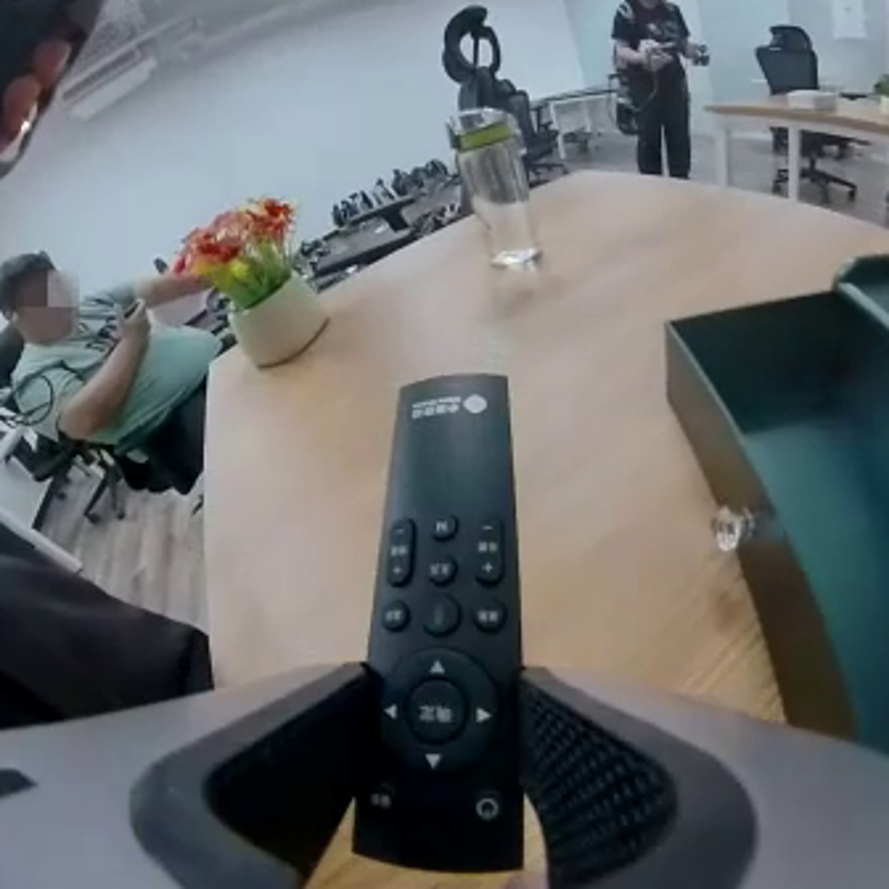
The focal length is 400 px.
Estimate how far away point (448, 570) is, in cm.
11.0
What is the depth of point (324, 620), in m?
0.220
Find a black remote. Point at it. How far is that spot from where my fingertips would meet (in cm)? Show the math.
Where the fingertips would meet: at (421, 663), depth ≈ 10.7 cm
Black remote: at (440, 781), depth ≈ 9.0 cm
Ahead = object depth − fingertip depth = 9.0 − 10.7 = -1.7 cm
Right of the fingertips ≈ 0.5 cm
Down from the fingertips ≈ 2.8 cm
Distance = √(ahead² + right² + down²) = √((-1.7)² + 0.5² + 2.8²) = 3.3 cm
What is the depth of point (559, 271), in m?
0.402
